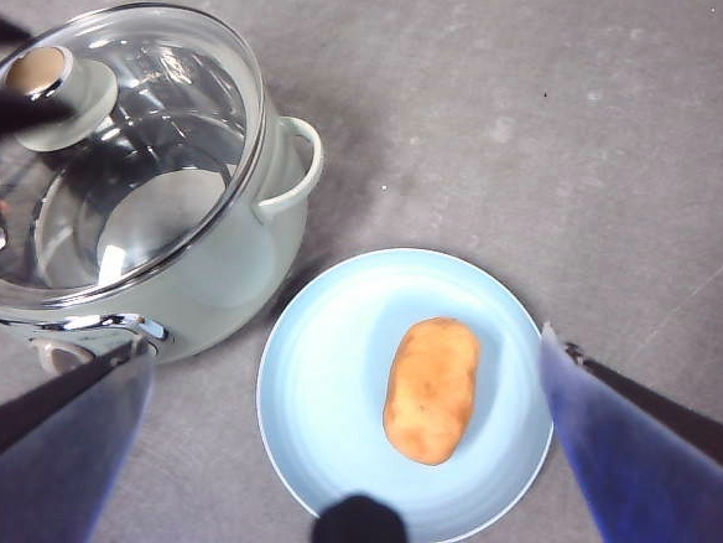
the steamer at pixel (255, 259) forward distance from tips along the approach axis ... 23.3 cm
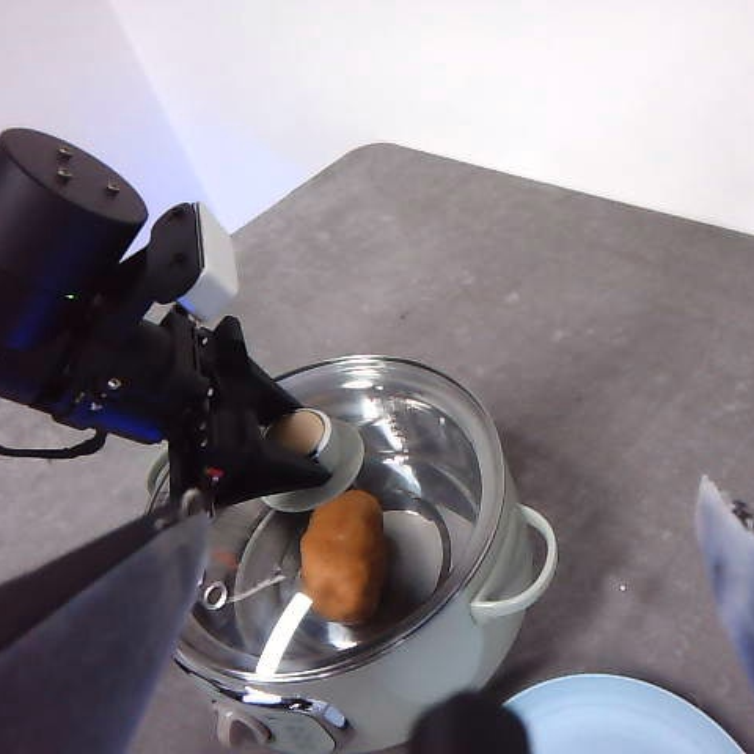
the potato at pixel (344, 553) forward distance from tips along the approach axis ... 27.2 cm
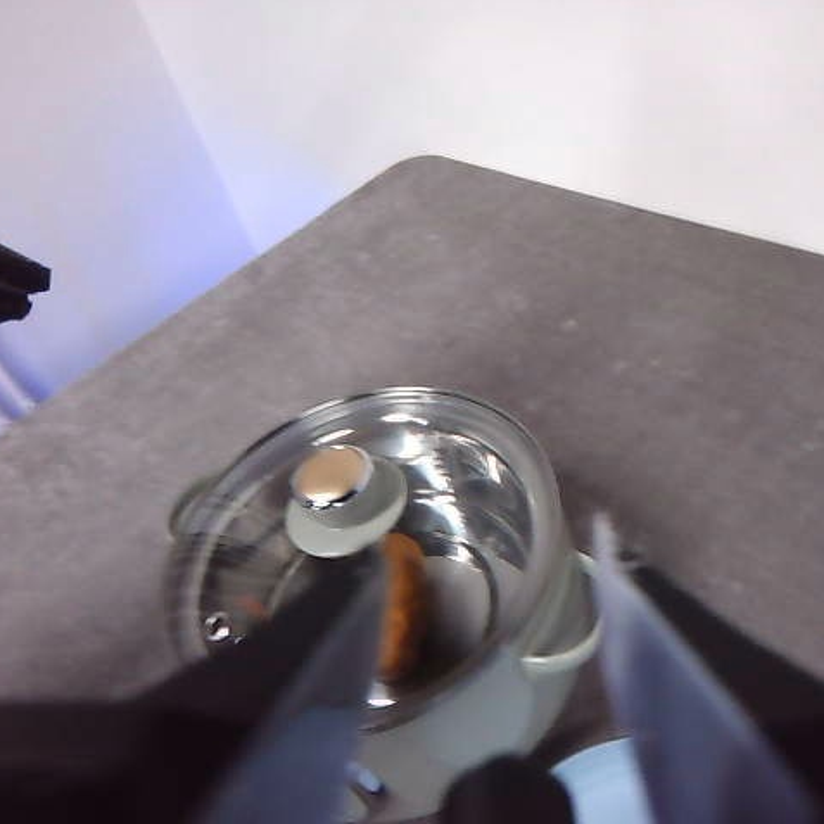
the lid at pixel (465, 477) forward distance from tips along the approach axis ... 36.2 cm
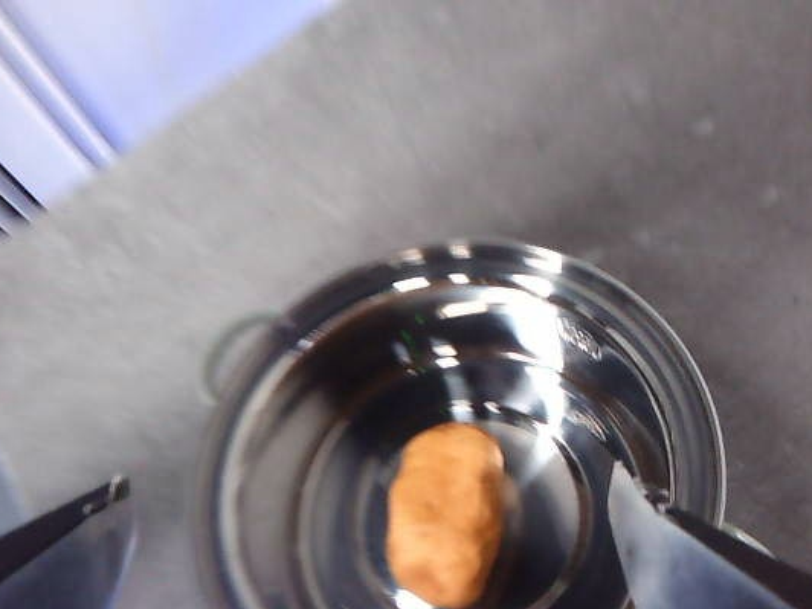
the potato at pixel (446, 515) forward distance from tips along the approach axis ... 16.2 cm
